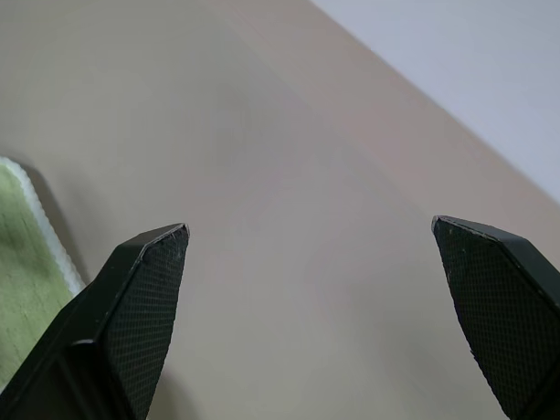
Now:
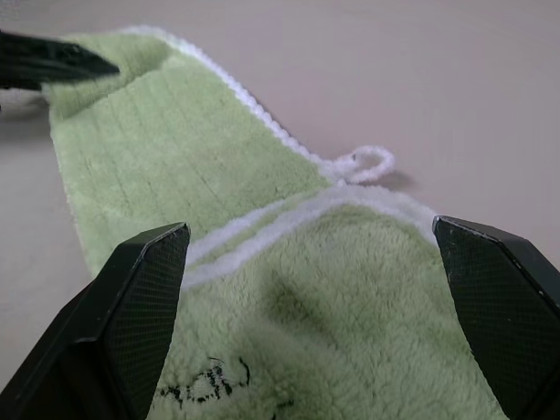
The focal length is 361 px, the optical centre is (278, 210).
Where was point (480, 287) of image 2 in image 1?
on the gripper
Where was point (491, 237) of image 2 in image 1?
on the gripper
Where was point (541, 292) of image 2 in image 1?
on the gripper
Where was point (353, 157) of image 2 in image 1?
hidden
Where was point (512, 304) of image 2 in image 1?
on the gripper
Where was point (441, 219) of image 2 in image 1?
on the gripper
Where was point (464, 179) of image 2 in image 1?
[186, 348]
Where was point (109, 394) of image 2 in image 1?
on the gripper
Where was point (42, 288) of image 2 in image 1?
out of view
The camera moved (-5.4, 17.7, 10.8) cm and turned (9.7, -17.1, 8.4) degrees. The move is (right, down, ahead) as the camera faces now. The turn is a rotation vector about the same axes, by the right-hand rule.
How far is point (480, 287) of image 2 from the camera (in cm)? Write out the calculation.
Same point in image 1: it moves with the camera, so can't triangulate
Depth by eye: about 7.9 cm
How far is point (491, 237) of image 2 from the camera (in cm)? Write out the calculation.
Same point in image 1: it moves with the camera, so can't triangulate
Depth by eye: about 7.7 cm
